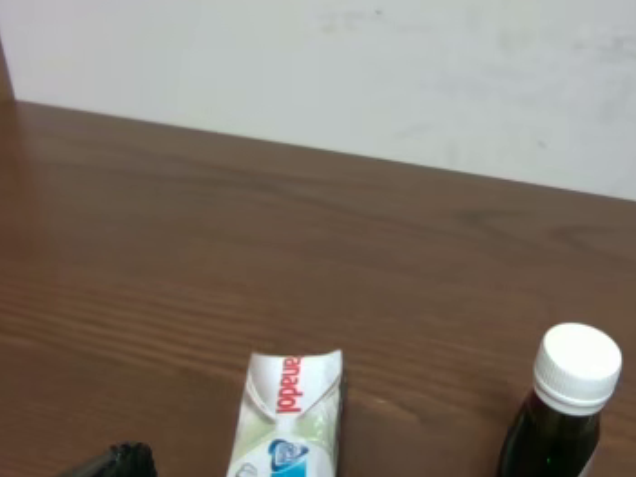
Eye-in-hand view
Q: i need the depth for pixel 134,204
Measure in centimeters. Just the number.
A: 54.7
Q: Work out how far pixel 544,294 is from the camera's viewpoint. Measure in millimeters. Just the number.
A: 428
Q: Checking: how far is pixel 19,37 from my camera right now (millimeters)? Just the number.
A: 742
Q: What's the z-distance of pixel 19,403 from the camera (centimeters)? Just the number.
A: 34.2
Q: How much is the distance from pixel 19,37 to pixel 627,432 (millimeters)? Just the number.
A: 749
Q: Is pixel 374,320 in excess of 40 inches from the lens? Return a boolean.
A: false
